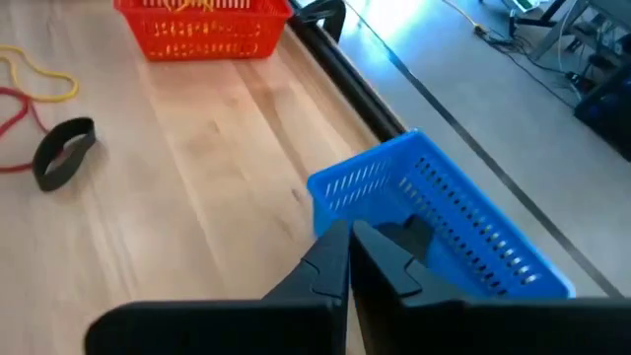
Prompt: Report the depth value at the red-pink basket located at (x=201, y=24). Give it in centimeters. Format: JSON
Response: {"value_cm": 29.0}

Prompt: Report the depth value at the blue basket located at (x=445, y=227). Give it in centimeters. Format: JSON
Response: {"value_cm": 25.5}

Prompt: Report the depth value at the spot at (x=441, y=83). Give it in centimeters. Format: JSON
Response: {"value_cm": 201.2}

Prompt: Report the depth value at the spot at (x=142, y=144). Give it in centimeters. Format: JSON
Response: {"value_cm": 25.4}

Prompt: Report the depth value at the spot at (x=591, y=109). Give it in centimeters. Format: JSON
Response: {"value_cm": 211.3}

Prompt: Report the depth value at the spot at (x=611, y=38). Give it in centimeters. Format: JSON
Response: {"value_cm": 219.1}

